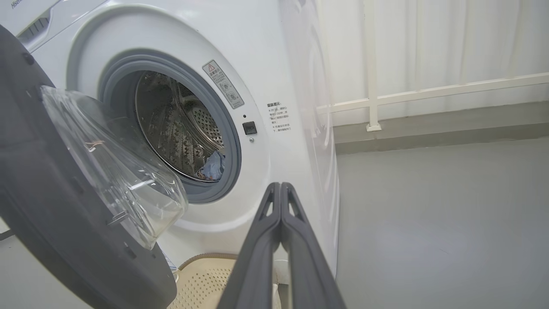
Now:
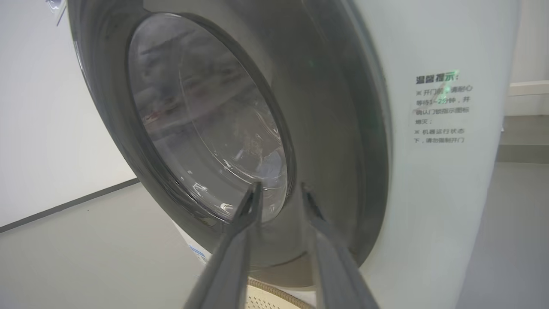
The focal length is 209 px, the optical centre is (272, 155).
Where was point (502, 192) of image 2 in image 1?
[378, 163]
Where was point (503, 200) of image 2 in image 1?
[378, 167]
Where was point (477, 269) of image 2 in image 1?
[362, 212]
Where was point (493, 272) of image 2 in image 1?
[371, 212]
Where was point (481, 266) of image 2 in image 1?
[364, 209]
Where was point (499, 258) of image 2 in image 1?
[375, 203]
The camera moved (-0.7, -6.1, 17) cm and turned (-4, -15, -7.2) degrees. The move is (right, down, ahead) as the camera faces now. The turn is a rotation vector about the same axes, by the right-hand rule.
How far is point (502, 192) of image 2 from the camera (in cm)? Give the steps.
Match in image 1: (378, 163)
Lens distortion: too large to triangulate
Depth by eye: about 57.7 cm
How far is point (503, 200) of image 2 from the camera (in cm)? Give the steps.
Match in image 1: (378, 167)
Lens distortion: too large to triangulate
Depth by eye: about 56.2 cm
